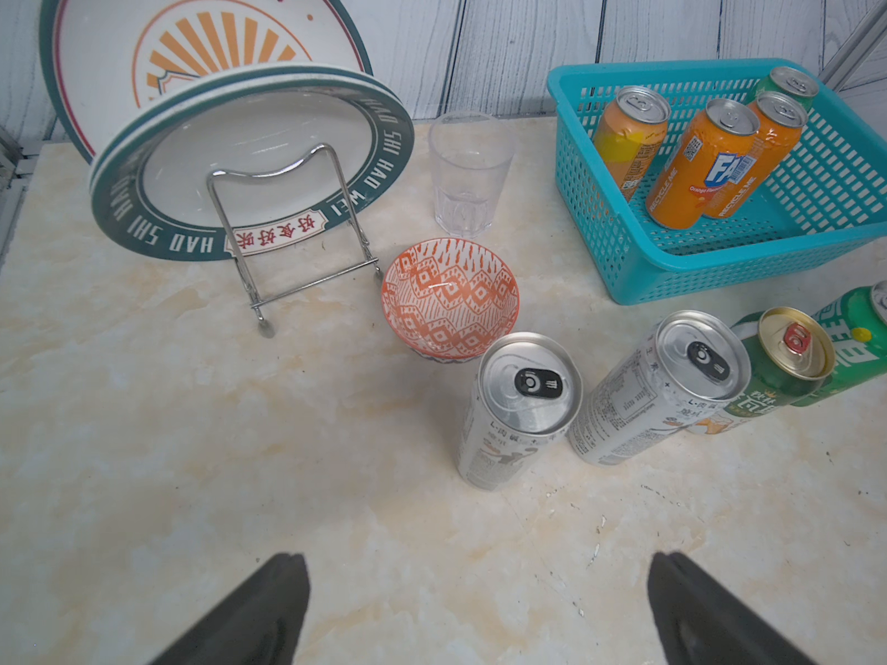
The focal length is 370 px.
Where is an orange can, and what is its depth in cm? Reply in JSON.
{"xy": [722, 128], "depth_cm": 34.8}
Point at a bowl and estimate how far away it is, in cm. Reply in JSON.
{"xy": [449, 292], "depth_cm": 35.8}
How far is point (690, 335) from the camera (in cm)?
21.1
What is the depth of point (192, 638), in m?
0.06
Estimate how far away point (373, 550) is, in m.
0.27
